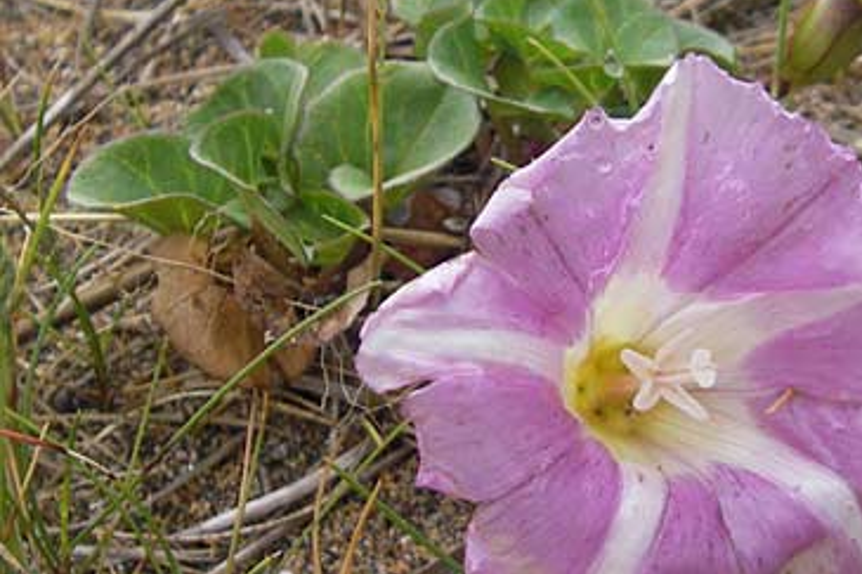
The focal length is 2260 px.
**Question:** Estimate how far the sea bindweed flower at (678, 383) lies from the green plant at (282, 152) in the physical scene.
**Answer:** 45 mm

**Question:** Tell me how long the green plant at (282, 152) is, end to end.
**Answer:** 35 mm

**Question:** Camera-to-green plant at (282, 152) range?
**Answer:** 195 mm

**Question:** Please tell me the depth of the sea bindweed flower at (678, 383) as seen from the camera.
**Answer:** 171 mm

